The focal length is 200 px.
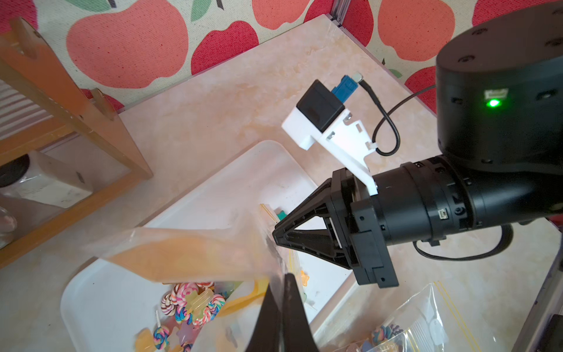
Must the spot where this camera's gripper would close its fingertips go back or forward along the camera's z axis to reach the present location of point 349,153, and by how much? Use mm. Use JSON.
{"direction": "forward", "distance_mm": 60}

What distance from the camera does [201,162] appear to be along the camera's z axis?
0.355m

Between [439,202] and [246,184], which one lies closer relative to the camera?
[439,202]

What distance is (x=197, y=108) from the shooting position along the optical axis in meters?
0.394

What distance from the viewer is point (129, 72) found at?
36.6cm

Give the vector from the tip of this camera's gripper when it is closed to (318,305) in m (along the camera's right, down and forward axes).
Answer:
(0.061, 0.136, 0.200)

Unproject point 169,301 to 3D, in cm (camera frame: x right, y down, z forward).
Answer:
(-15.0, 16.7, 27.3)

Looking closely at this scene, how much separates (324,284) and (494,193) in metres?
0.247

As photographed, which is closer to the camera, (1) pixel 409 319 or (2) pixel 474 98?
(2) pixel 474 98

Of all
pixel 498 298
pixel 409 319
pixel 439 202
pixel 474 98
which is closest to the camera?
pixel 474 98

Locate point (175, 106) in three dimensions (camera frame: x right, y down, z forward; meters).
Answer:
(-0.203, -0.122, 0.389)

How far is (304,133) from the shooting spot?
15.8 centimetres

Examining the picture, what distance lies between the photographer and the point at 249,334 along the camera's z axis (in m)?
0.165

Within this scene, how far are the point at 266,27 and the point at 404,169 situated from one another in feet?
1.595

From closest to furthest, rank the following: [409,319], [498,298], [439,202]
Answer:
[439,202]
[409,319]
[498,298]

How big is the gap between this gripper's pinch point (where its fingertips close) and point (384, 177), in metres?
0.113

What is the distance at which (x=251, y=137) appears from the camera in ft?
1.261

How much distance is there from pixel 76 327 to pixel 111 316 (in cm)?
4.0

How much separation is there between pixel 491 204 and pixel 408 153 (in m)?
0.329

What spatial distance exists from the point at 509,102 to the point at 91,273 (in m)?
0.444

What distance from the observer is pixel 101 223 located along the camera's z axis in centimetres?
30.3

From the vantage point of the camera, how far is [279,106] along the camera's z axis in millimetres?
417

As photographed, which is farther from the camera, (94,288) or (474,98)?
(94,288)

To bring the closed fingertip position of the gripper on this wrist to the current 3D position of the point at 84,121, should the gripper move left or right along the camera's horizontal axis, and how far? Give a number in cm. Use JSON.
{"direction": "left", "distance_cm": 18.9}

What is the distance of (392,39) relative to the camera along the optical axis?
51.4cm

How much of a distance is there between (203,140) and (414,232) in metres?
0.345

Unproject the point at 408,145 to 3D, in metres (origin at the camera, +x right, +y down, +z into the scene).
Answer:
(0.278, -0.054, 0.418)
